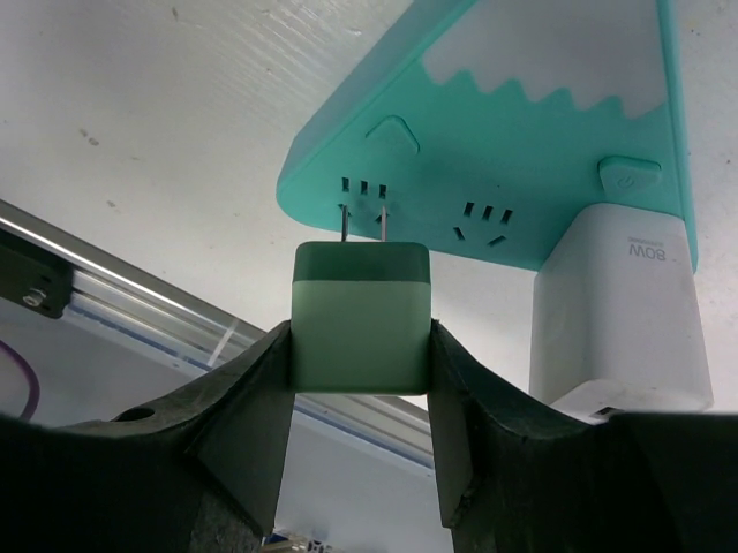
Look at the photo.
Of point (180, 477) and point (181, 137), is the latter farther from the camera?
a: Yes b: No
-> a
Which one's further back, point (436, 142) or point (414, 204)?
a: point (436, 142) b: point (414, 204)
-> b
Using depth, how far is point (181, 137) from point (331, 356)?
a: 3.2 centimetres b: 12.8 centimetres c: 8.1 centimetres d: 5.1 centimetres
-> b
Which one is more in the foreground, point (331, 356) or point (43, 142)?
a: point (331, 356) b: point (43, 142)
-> a
